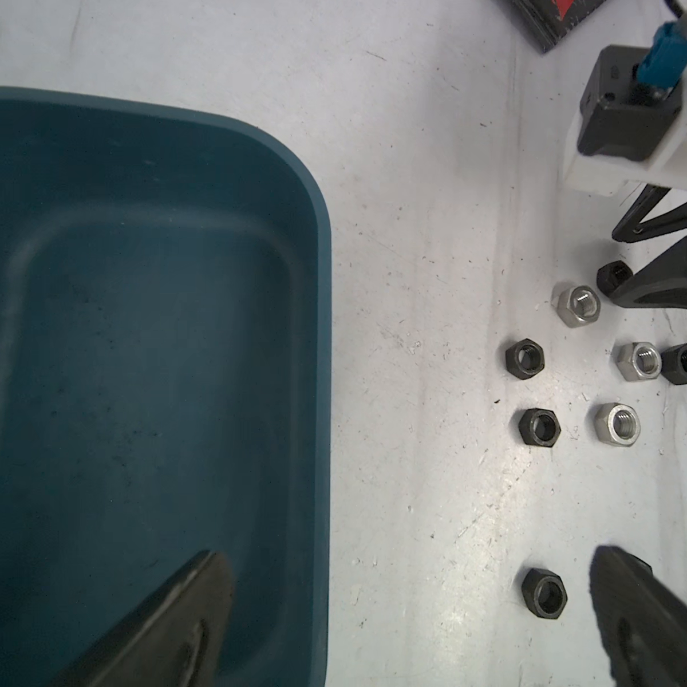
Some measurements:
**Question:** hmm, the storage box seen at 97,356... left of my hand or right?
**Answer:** left

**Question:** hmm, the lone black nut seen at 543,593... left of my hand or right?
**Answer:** right

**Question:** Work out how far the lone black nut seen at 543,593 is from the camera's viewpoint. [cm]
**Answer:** 21.2

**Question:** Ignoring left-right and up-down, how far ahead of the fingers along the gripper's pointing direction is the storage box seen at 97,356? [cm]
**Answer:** 10.2

